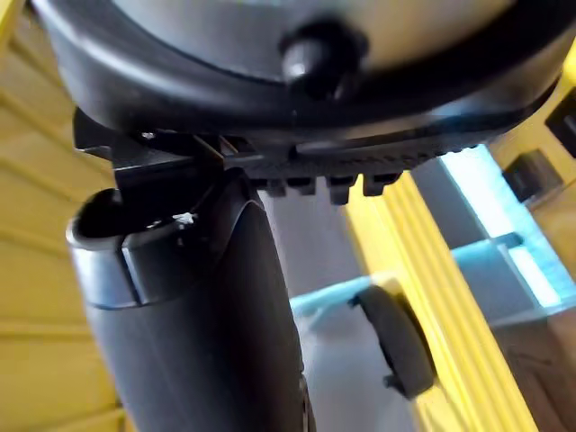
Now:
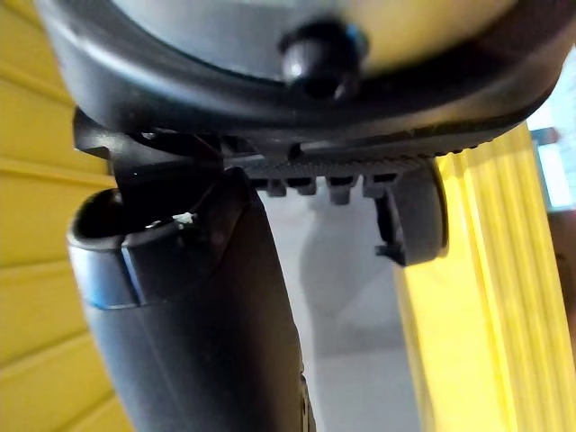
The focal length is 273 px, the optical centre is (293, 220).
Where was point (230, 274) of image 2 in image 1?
on the gripper
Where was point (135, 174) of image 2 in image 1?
on the gripper
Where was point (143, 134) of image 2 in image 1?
on the gripper
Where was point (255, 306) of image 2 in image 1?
on the gripper
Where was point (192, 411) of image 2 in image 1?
on the gripper
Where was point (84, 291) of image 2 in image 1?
on the gripper
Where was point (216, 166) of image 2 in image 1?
on the gripper
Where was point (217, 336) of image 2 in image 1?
on the gripper
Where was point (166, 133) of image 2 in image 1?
on the gripper
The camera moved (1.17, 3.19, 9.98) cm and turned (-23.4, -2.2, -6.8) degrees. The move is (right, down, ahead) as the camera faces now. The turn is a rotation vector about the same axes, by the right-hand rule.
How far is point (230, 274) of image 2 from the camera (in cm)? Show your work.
Same point in image 1: it moves with the camera, so can't triangulate
Depth by eye ≈ 6.2 cm
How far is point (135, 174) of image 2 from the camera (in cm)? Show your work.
Same point in image 1: it moves with the camera, so can't triangulate
Depth by eye ≈ 7.5 cm
